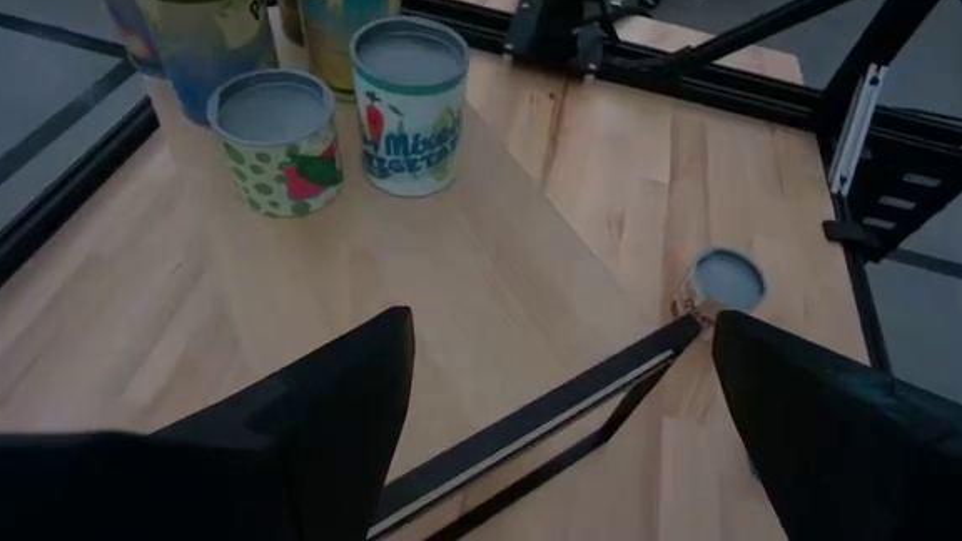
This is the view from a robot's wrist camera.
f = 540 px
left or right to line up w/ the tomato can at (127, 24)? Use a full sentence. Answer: The tomato can at (127, 24) is positioned to the gripper's left.
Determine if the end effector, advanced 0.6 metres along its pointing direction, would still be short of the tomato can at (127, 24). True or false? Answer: false
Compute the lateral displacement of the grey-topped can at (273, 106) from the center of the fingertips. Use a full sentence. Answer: To line the gripper up with the grey-topped can at (273, 106), it needs to move 0.149 metres to the left.
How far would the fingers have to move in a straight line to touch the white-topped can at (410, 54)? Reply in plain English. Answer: Straight-line range from the fingertips to the white-topped can at (410, 54): 0.245 metres.
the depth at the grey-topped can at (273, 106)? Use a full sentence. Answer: The depth of the grey-topped can at (273, 106) is 0.292 metres.
